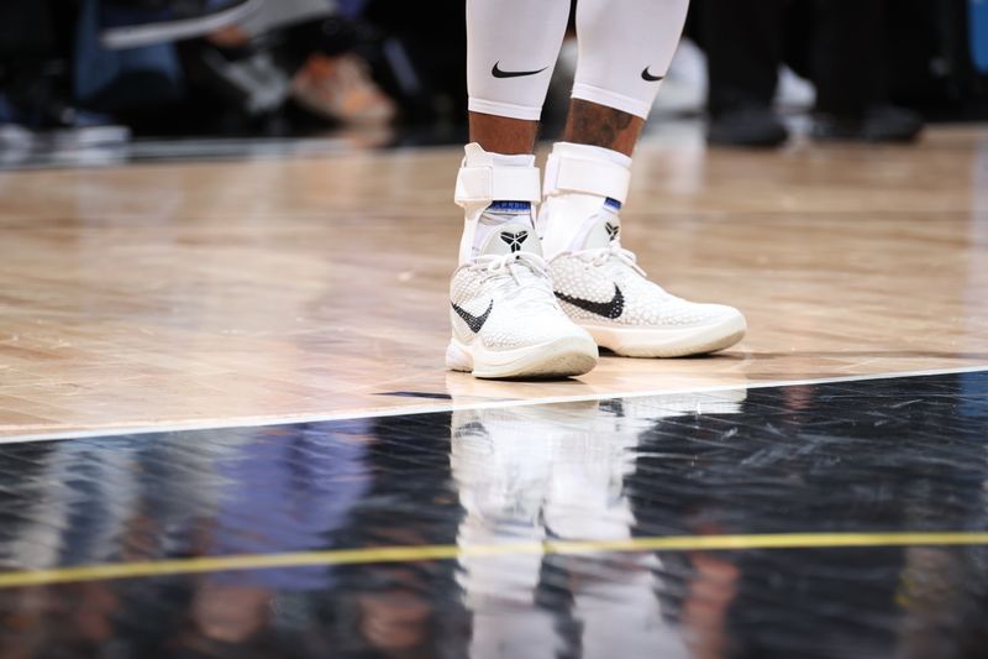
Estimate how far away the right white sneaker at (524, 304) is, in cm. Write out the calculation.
Edge pixels: (522, 224), (522, 378)
Real size across the line of sight ≈ 19.1 cm
Size in the image = 378 - 224 = 154 px
Focal length ≈ 5920 px
Depth = focal length * real size / size in the image = 5920 * 19.1 / 154 = 734.2 cm
